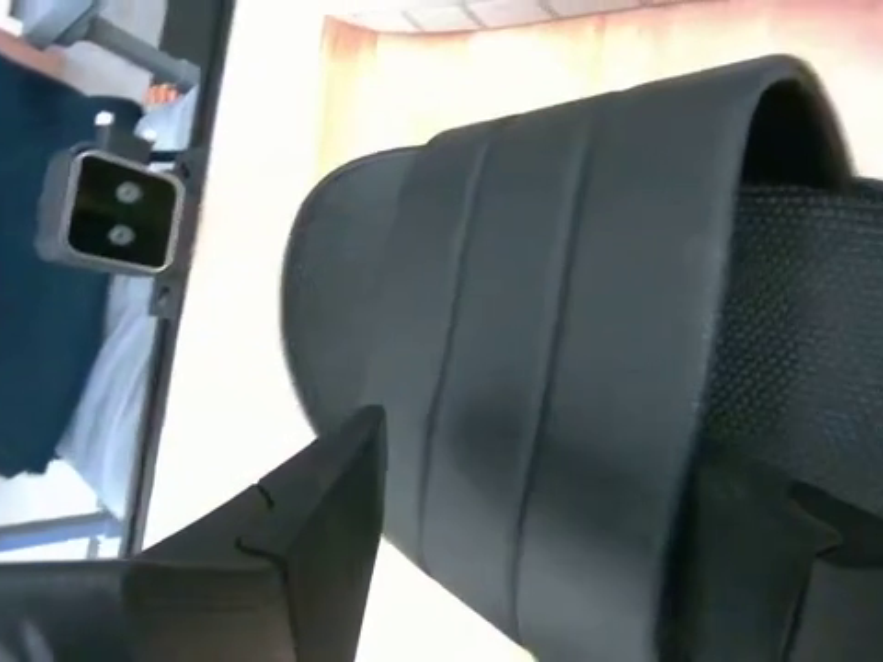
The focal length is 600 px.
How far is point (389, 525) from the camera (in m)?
0.127
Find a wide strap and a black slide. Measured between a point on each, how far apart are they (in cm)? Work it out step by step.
Wide strap: pixel (558, 251), depth ≈ 10.1 cm
Black slide: pixel (692, 341), depth ≈ 8.3 cm
Offset across the image ≈ 2.2 cm
Depth offset = 10.1 - 8.3 = 1.8 cm
Straight-line distance = √(offset across the image² + depth offset²) = √(2.2² + 1.8²) = 2.8 cm
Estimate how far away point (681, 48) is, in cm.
15.7
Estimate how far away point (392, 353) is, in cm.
12.9
